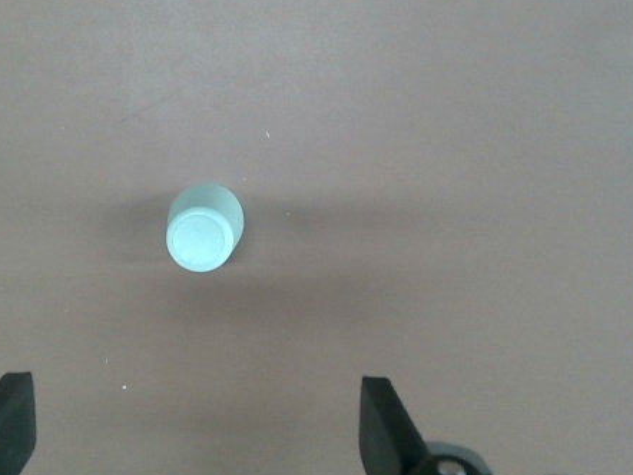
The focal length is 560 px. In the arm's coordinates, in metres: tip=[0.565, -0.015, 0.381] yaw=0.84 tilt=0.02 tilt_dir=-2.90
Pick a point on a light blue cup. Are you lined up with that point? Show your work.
Light blue cup: at (205, 221)
Going straight down, the gripper lands at: (228, 220)
Gap right in the picture ≈ -0.019 m
Gap up in the picture ≈ 0.002 m
Picture right, in the arm's axes = (cos(yaw), sin(yaw)) = (cos(0.84), sin(0.84)) = (0.667, 0.745)
Picture up, in the arm's axes = (-sin(yaw), cos(yaw)) = (-0.745, 0.667)
Move = gap right * picture right + gap up * picture up = -0.019 * (0.667, 0.745) + 0.002 * (-0.745, 0.667) = (-0.014, -0.013) m
Goal = tip + move = (0.565, -0.015) + (-0.014, -0.013) = (0.551, -0.028) m
Length of the move = sqrt((-0.014)^2 + (-0.013)^2) = 0.019 m
Lined up (within 0.02 m)? 0.019 < 0.02, so yes
